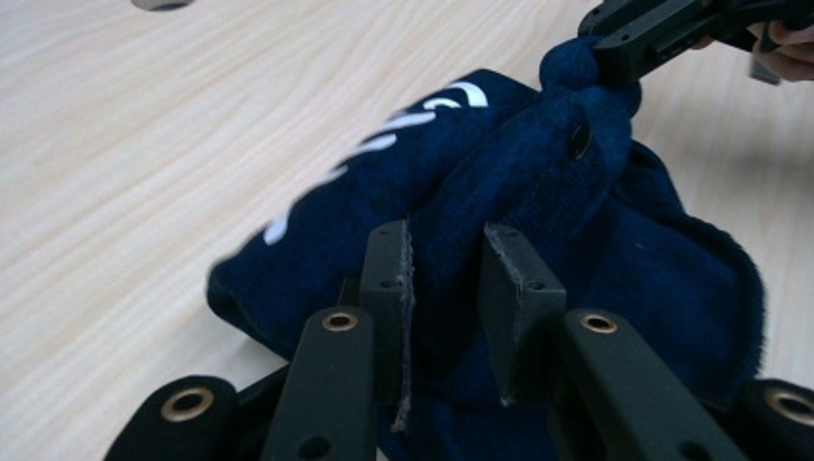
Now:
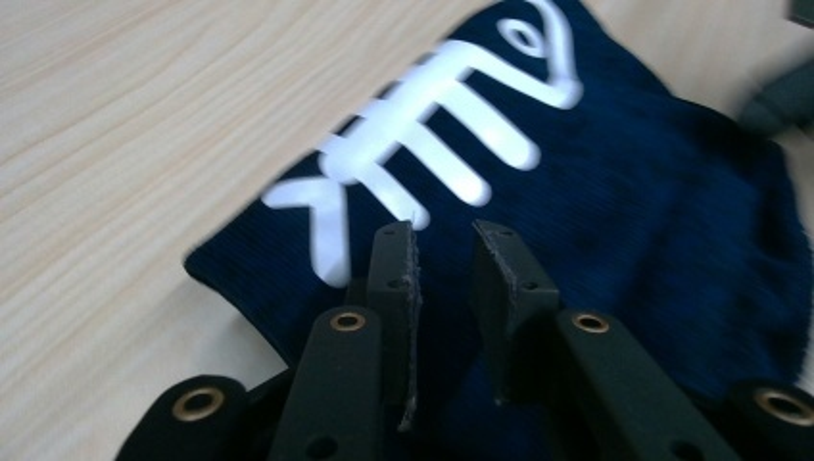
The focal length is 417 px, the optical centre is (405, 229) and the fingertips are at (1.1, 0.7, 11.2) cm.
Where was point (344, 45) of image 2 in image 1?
[358, 111]
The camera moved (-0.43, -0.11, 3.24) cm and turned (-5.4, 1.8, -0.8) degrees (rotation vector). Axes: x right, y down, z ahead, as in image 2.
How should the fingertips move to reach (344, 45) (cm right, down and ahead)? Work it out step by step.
In image 1: (358, 111)
Lens distortion: small
Without the rotation = (358, 111) rotated by (5.4, -1.8, 0.8) degrees = (345, 66)
Disparity in y = 66 − 45 = 21 px
Pixels from centre = 66 − 229 = -163 px
Depth = (focal length × move down − pixels from centre × move ahead) ÷ disparity = (417 × (-0.11) − (-163) × 3.24) ÷ 21 = (-45.87 − (-528.12)) ÷ 21 = 482.25 ÷ 21 = 23.0 cm
Right of the camera = (x − centre x) × depth ÷ focal length = (344 − 405) × 23.0 ÷ 417 = -3.4 cm
Down from the camera = (y − centre y) × depth ÷ focal length = (45 − 229) × 23.0 ÷ 417 = -10.1 cm
From the fingertips = (right, down, depth) − fingertips = (-3.4, -10.1, 23.0) − (1.1, 0.7, 11.2) = (-4.5, -10.8, 11.8) cm
Between the fingers? no
